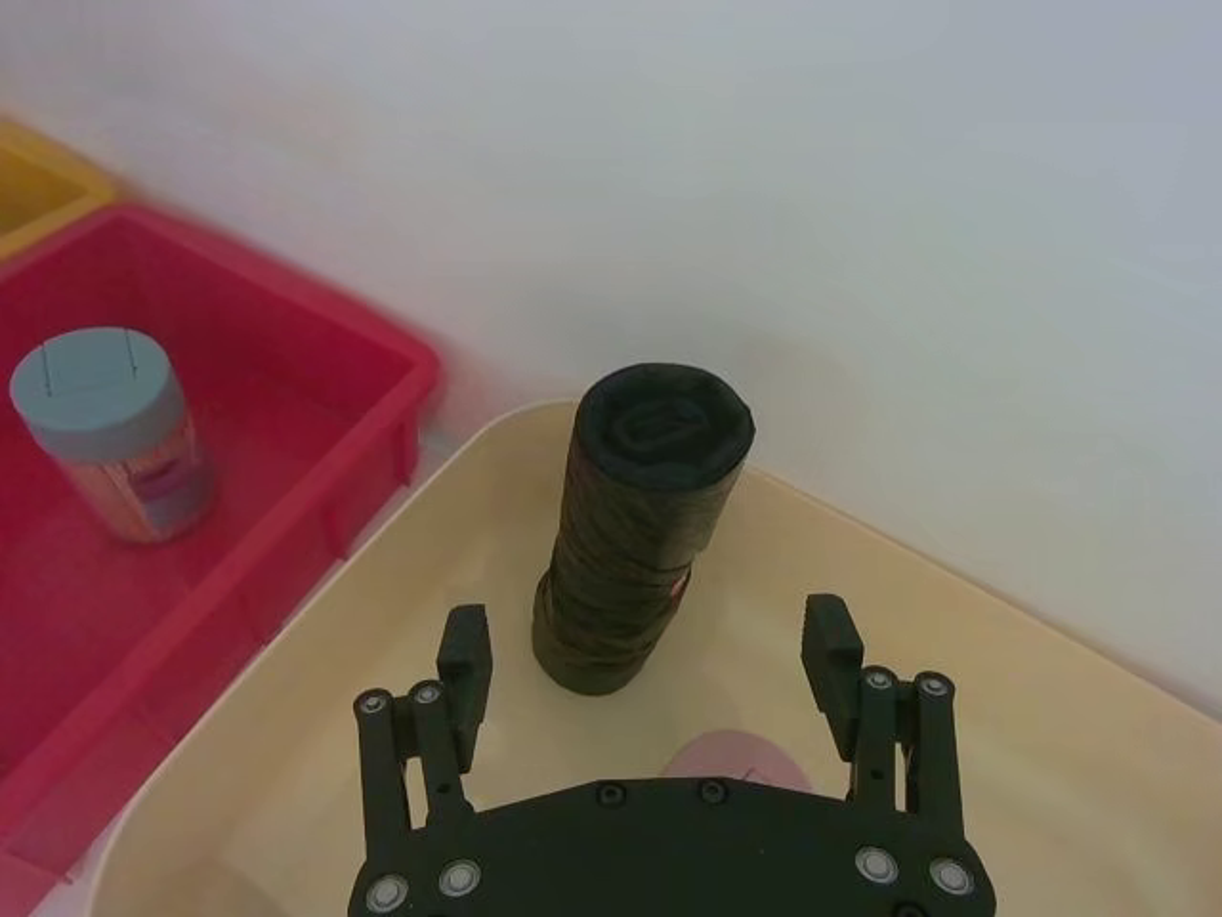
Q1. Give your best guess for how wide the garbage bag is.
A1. 4.4 cm

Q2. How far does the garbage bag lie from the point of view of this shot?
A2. 20.5 cm

